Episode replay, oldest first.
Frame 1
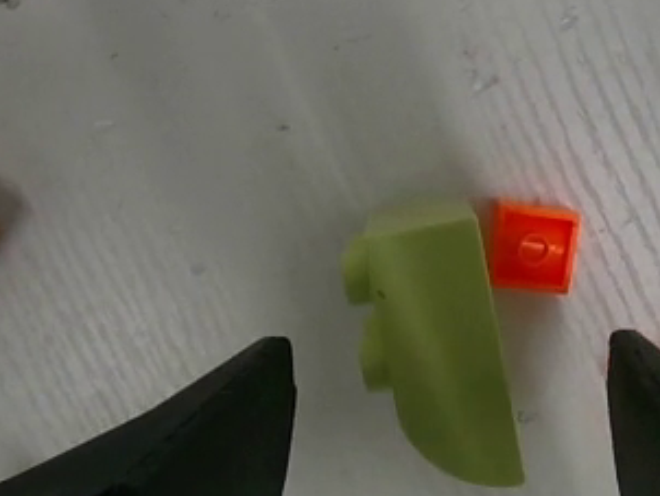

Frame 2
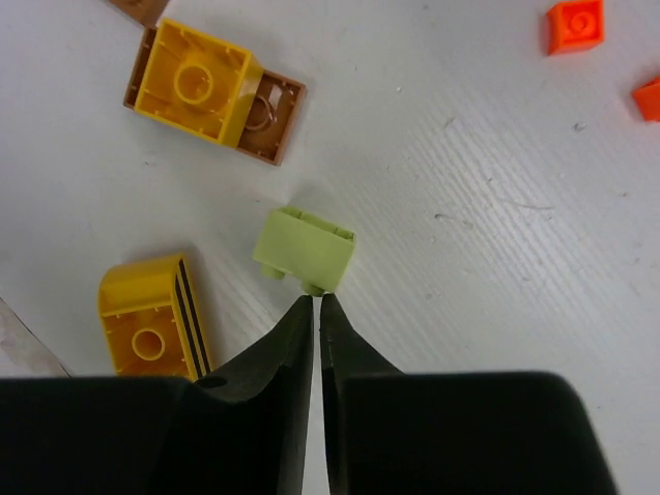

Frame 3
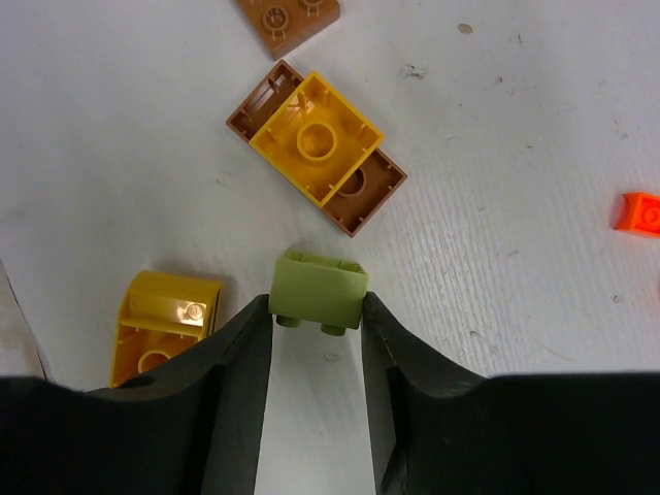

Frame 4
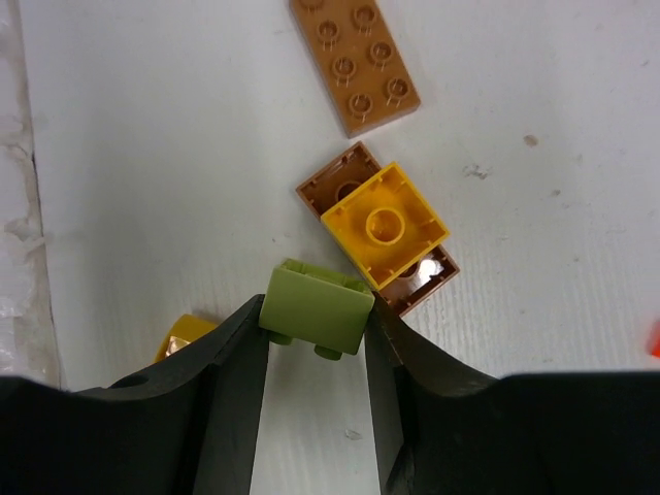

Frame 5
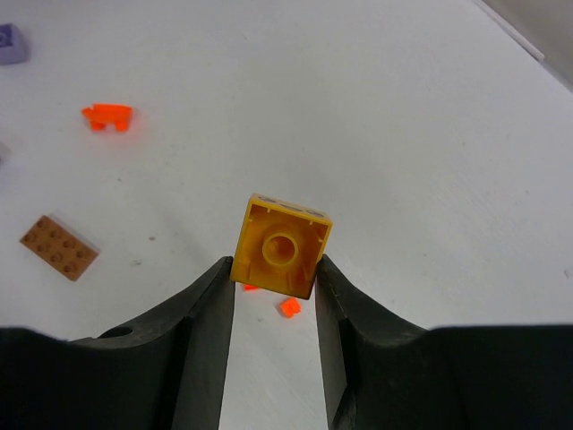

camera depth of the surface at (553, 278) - 36.4 cm.
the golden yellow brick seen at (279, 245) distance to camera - 13.3 cm.
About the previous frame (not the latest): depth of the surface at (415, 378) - 7.2 cm.
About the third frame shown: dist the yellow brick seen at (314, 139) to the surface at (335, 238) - 4.4 cm.
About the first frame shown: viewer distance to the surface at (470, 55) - 16.3 cm.
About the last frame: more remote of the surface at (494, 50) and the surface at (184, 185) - The surface at (494, 50).
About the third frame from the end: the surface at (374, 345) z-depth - 10.0 cm.
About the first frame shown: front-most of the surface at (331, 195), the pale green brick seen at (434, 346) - The pale green brick seen at (434, 346).
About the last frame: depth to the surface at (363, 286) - 34.6 cm.
